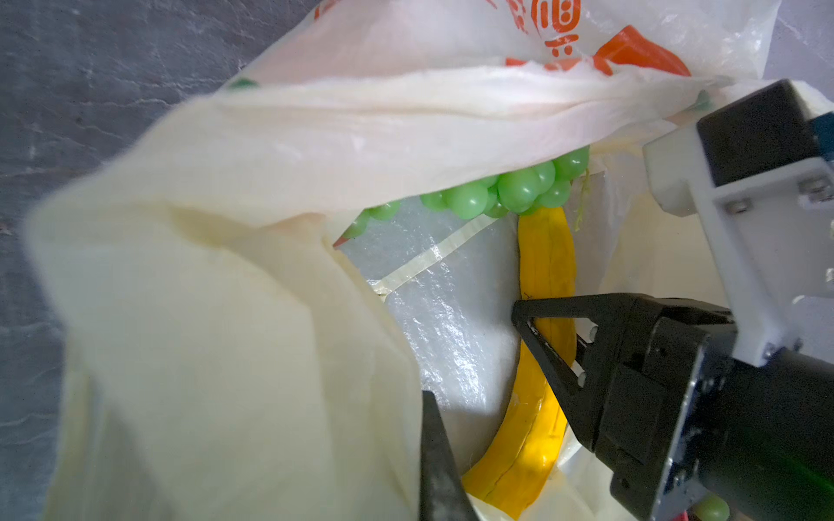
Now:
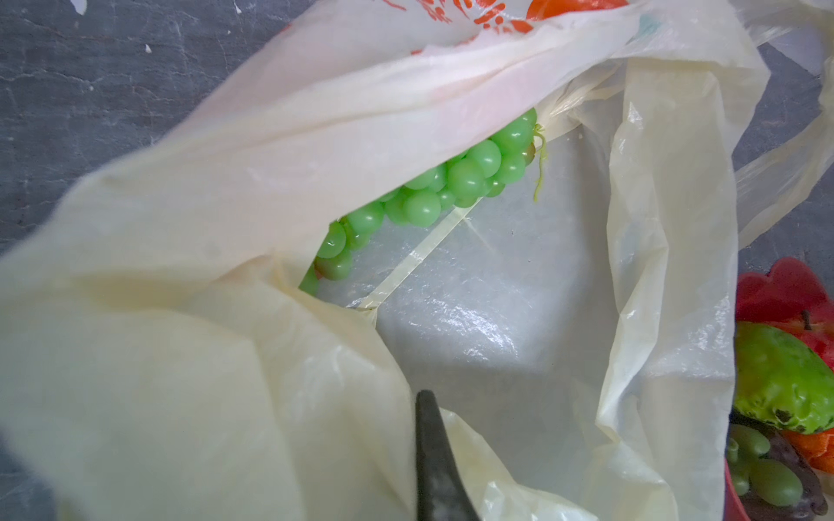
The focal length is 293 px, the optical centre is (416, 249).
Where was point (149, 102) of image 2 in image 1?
[240, 17]
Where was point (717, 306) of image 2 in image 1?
hidden
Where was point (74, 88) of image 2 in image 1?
out of view
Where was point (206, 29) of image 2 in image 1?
out of view
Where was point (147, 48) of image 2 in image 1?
out of view
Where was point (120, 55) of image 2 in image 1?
out of view
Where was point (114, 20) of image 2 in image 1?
out of view
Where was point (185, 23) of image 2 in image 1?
out of view
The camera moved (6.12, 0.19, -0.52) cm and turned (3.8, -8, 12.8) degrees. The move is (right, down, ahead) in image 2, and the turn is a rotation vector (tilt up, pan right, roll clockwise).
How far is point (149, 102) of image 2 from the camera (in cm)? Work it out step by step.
In image 1: (240, 17)
Lens distortion: small, but non-square pixels can throw off triangulation
Depth ≈ 15.1 cm
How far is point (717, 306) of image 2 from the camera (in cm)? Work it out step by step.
In image 1: hidden, so can't triangulate
Depth ≈ 15.0 cm
